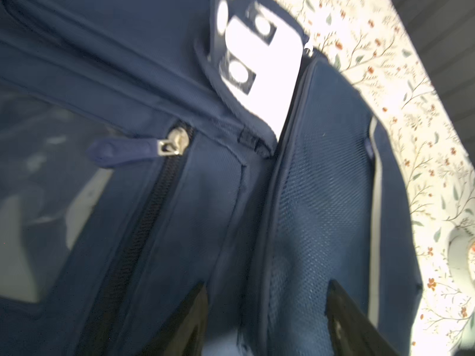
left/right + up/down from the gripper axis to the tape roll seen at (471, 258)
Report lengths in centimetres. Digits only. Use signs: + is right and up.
34.7, -17.4
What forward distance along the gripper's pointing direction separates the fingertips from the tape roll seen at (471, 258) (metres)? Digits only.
0.174
